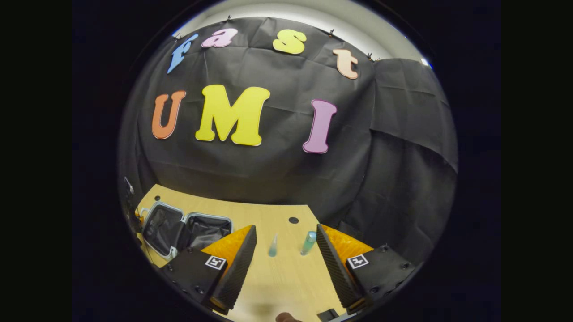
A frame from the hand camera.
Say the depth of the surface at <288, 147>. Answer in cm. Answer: I'd estimate 74 cm.
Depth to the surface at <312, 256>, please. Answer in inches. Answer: Depth: 22 in.
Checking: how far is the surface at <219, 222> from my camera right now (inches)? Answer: That's 23 in.
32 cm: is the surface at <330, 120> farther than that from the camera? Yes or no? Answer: yes
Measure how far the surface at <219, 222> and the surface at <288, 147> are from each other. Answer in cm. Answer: That's roughly 54 cm.
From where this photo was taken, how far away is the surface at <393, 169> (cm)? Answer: Maybe 80 cm.
